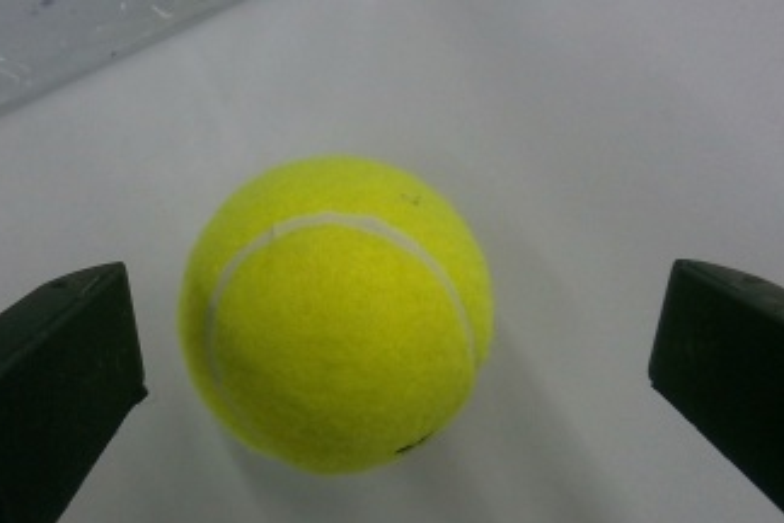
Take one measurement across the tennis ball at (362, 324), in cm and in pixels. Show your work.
Actual size ≈ 5.8 cm
Edge pixels: (194, 252), (474, 372)
Size in pixels = √((474 − 194)² + (372 − 252)²) = 305 px
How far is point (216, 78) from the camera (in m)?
0.173
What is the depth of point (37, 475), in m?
0.064
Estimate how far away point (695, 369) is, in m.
0.082
